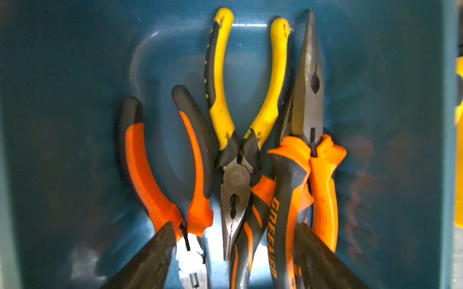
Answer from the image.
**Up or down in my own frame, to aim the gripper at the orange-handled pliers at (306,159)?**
To aim directly at the orange-handled pliers at (306,159), the end effector must shift, in its own frame, up.

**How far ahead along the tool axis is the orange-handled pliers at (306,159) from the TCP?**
For the fingertips to be even with the orange-handled pliers at (306,159), the arm must advance 0.018 m.

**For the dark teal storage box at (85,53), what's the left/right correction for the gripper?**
The sideways correction needed to align the end effector with the dark teal storage box is 0.069 m to the left.

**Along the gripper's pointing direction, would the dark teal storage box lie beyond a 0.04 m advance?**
No

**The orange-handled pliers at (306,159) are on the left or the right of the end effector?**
The orange-handled pliers at (306,159) lie to the gripper's right.

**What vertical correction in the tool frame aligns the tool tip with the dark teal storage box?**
In the tool frame, the up-or-down offset from the tool line to the dark teal storage box is 0.088 m up.

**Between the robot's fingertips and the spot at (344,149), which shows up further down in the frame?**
The robot's fingertips are further down in the frame.

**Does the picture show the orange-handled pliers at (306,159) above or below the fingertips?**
The orange-handled pliers at (306,159) appears above the fingertips in the picture.

